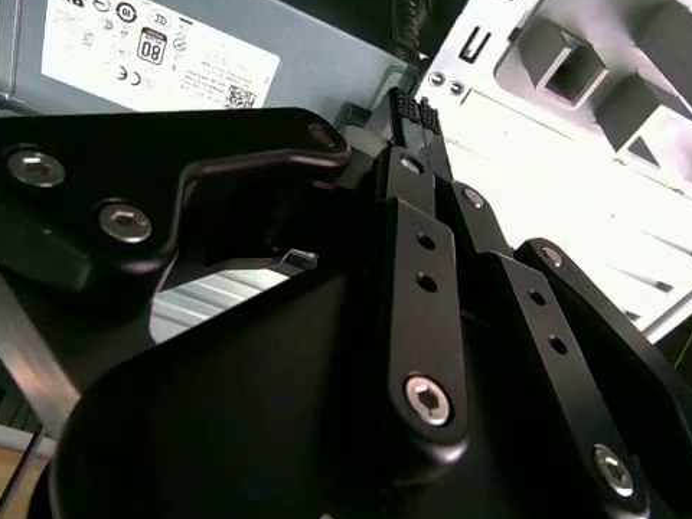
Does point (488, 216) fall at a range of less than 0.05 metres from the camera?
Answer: No
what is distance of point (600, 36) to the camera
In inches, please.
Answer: Approx. 13.0 inches
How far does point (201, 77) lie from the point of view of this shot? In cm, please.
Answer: Approx. 20.3 centimetres
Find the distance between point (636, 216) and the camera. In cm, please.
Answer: Approx. 42.6 centimetres
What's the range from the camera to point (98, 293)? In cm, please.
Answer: Approx. 7.3 centimetres
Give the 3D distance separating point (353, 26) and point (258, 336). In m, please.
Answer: Approx. 0.152 metres
